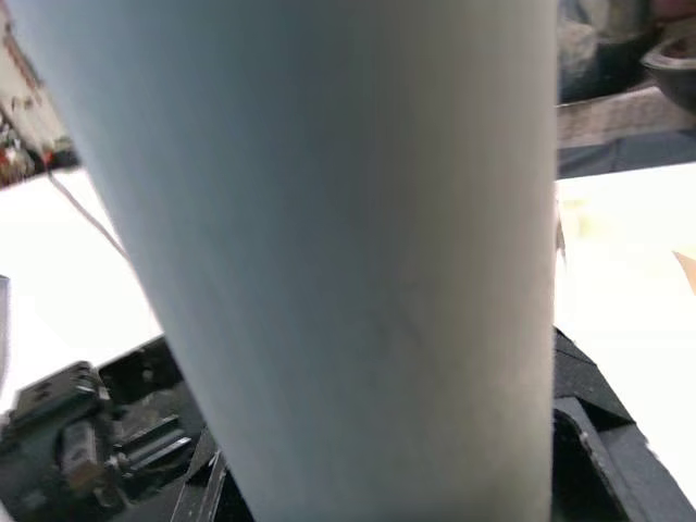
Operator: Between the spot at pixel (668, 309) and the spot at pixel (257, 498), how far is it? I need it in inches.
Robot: ~9.6 inches.
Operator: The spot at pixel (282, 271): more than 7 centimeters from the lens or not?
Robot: No.
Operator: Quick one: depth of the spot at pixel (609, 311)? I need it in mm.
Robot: ~238 millimeters.
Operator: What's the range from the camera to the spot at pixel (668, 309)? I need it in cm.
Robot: ~22.9 centimeters.
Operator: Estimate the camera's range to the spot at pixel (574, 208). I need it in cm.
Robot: ~33.3 centimeters.
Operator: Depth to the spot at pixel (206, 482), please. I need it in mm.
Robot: ~66 millimeters.
